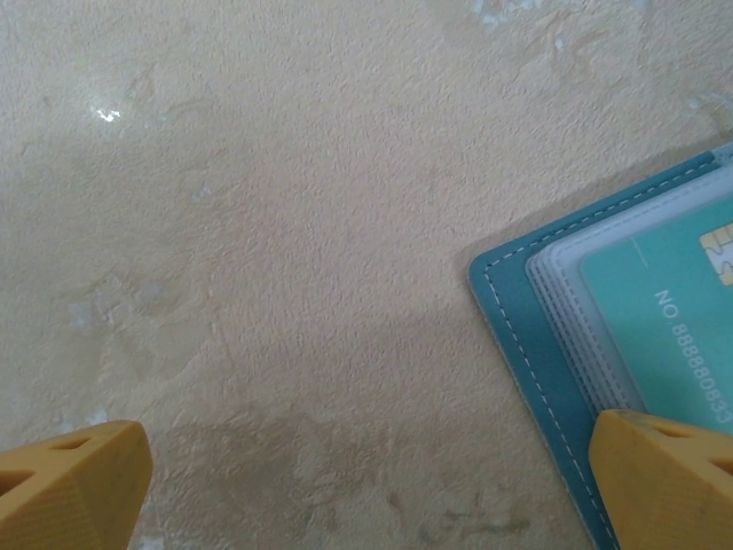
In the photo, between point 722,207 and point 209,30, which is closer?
point 722,207

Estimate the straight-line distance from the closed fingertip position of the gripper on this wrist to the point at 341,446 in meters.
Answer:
0.01

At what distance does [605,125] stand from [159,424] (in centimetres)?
13.0

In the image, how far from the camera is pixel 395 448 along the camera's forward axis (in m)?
0.10

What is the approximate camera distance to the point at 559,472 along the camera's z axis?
9.8 centimetres

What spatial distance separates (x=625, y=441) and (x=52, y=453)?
0.10 metres

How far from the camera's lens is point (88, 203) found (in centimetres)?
11.8

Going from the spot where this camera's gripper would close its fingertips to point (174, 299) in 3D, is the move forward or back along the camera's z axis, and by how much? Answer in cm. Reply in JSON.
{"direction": "forward", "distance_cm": 1.9}

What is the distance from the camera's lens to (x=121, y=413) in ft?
0.36

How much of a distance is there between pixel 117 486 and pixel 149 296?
4.6 centimetres

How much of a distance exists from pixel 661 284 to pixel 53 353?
0.474ft

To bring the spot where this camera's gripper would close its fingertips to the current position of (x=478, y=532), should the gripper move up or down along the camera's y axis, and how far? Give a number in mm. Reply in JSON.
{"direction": "down", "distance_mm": 24}

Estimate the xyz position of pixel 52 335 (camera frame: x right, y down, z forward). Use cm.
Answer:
(-8.1, 1.6, 11.5)

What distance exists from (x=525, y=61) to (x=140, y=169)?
102 mm

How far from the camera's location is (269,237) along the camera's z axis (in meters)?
0.11

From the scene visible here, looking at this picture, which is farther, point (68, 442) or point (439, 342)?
point (439, 342)

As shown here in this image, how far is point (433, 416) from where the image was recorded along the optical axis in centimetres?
10.2

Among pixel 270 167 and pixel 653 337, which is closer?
pixel 653 337

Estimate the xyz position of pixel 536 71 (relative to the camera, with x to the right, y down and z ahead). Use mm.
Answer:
(43, -49, 108)

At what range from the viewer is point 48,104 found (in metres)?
0.12

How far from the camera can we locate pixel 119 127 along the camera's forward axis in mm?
119

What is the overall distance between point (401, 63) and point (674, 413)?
99mm

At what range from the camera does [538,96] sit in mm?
107

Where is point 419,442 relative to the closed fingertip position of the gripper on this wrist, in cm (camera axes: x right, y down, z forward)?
(1.2, 0.5, 0.8)

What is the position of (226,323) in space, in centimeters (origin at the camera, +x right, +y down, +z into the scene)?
(-3.4, 1.3, 11.0)
